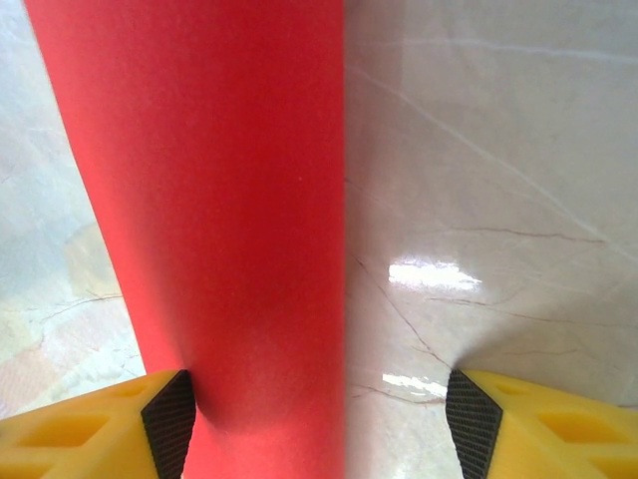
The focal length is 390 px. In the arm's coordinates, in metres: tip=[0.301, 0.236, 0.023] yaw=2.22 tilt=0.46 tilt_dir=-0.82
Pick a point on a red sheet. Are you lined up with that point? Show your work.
Red sheet: at (202, 105)
Where the gripper would land: (326, 379)
Gap right in the picture: about -0.019 m
Gap up in the picture: about 0.064 m
Picture right, in the arm's axes = (cos(yaw), sin(yaw)) = (cos(2.22), sin(2.22)) = (-0.605, 0.797)
Picture up, in the arm's axes = (-sin(yaw), cos(yaw)) = (-0.797, -0.605)
Move = gap right * picture right + gap up * picture up = -0.019 * (-0.605, 0.797) + 0.064 * (-0.797, -0.605) = (-0.040, -0.054) m
New position = tip + move = (0.301, 0.236) + (-0.040, -0.054) = (0.261, 0.182) m
Distance to move = sqrt((-0.040)^2 + (-0.054)^2) = 0.067 m
Lined up (within 0.02 m)? 0.067 >= 0.02, so no
